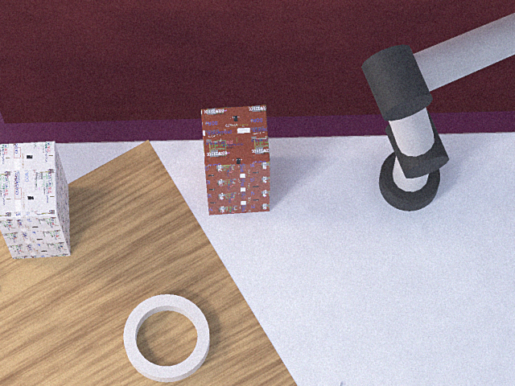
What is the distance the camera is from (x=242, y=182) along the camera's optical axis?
2370 mm

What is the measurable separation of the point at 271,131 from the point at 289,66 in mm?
220

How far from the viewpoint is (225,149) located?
2.311 meters

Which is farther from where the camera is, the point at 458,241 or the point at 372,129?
the point at 372,129

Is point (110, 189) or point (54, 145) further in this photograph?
point (110, 189)

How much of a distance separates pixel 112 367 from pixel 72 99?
2.445 feet

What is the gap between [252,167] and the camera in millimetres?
2319

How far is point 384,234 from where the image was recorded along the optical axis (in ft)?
8.123

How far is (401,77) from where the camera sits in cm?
209.4

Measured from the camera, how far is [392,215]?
2484 mm

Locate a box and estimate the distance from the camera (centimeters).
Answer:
[34,200], 231.0 centimeters

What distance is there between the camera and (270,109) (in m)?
3.134

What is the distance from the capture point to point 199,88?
303.6 centimetres

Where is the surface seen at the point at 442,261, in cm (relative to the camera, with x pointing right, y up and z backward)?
(22.9, -8.5, -246.5)

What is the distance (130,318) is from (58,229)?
0.148m

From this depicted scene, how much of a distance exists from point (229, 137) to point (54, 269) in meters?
0.309

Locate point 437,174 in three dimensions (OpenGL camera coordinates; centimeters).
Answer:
(22.3, 2.2, -246.3)

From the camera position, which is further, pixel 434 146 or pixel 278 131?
pixel 278 131
